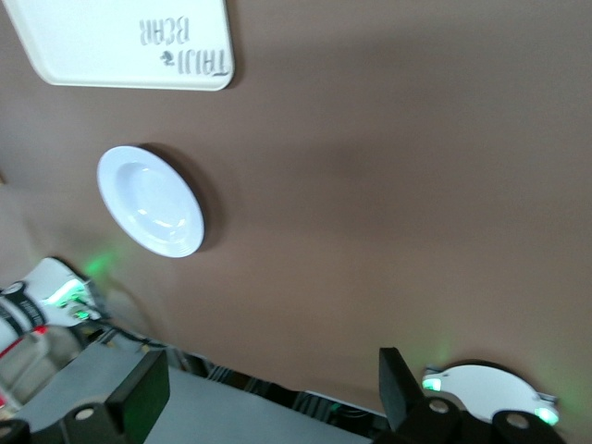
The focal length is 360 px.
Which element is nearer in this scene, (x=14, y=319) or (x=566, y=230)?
(x=566, y=230)

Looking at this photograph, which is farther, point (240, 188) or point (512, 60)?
point (240, 188)

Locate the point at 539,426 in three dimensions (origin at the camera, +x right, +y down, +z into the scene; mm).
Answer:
(63, 53, 93)

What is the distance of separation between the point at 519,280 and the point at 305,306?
338 mm

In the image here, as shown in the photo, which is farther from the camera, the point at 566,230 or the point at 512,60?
the point at 566,230

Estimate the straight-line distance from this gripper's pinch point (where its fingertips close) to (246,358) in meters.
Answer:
0.722

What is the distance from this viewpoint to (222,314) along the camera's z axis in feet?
2.530

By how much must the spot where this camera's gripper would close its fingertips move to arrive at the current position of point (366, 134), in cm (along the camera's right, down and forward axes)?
(9.2, -16.5, 26.2)

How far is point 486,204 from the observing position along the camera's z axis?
1.353ft

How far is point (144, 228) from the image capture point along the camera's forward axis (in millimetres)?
674

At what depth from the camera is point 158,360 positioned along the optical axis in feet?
0.455

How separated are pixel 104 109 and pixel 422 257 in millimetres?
548

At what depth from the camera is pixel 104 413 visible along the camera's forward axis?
103mm

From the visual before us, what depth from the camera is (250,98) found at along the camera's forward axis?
1.516 ft

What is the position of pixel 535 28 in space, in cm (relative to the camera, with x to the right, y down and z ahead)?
(20.8, -17.1, 31.1)

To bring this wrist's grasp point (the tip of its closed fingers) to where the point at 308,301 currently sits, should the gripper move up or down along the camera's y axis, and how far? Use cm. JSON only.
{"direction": "down", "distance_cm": 7.7}

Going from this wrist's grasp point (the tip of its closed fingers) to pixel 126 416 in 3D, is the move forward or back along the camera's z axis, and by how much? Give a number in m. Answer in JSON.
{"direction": "back", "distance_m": 0.051}

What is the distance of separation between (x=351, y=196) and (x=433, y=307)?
0.688 feet

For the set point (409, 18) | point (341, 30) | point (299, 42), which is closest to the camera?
point (409, 18)

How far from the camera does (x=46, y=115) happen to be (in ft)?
2.132

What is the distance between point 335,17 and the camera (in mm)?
371

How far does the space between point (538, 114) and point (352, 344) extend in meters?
0.464

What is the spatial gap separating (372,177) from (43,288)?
88.8 cm

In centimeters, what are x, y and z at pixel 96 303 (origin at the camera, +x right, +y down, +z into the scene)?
(-56.4, 22.5, 99.4)

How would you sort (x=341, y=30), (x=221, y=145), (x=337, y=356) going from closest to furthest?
(x=341, y=30) < (x=221, y=145) < (x=337, y=356)

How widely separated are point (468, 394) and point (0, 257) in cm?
135.3

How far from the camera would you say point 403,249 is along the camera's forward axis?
0.492 meters
